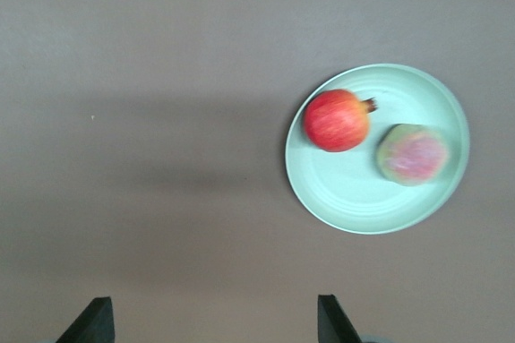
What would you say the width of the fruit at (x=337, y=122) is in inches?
3.1 in

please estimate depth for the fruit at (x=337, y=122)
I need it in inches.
16.3 in

